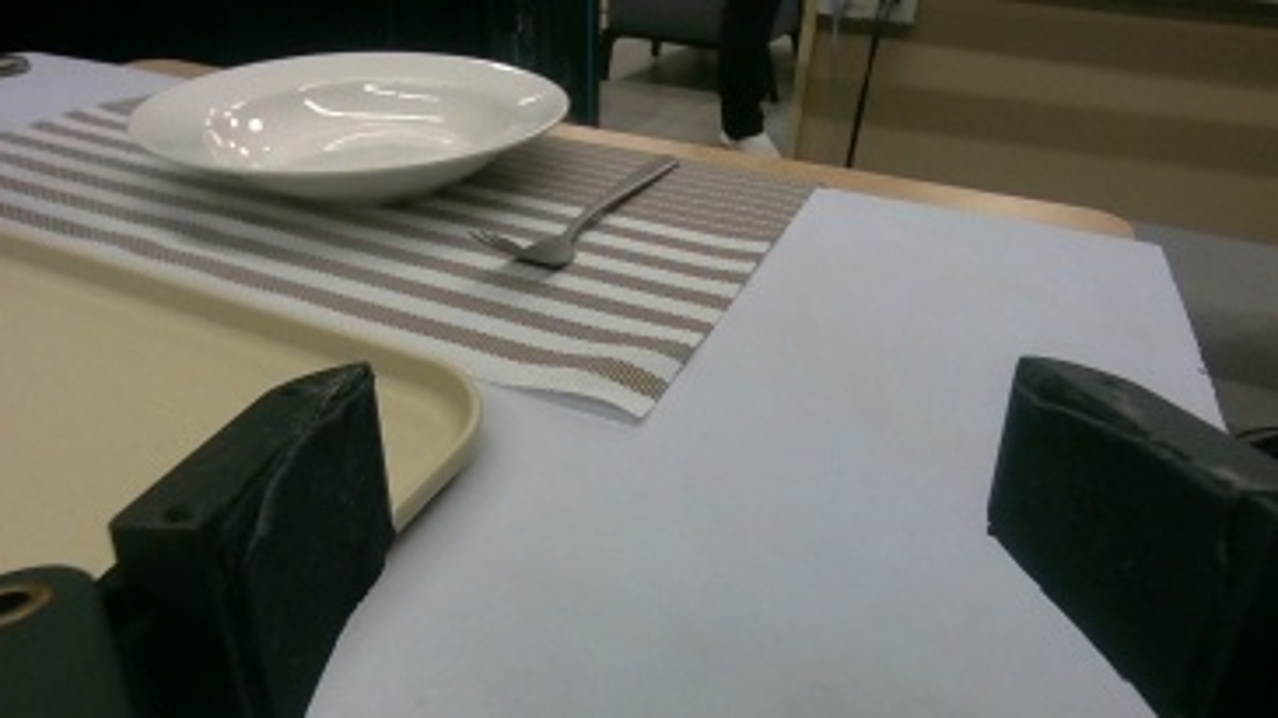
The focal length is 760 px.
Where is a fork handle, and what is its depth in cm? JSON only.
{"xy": [660, 166], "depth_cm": 43.2}
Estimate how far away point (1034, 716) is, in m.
0.16
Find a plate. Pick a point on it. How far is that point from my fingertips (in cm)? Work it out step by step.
Where the fingertips would meet: at (696, 464), depth ≈ 11.2 cm
Plate: at (344, 127), depth ≈ 44.4 cm
Ahead = object depth - fingertip depth = 44.4 - 11.2 = 33.2 cm
Right of the fingertips ≈ -17.9 cm
Down from the fingertips ≈ -17.7 cm
Distance = sqrt(ahead^2 + right^2 + down^2) = sqrt(33.2^2 + (-17.9)^2 + (-17.7)^2) = 41.7 cm
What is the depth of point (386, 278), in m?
0.31
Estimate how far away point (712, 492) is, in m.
0.22
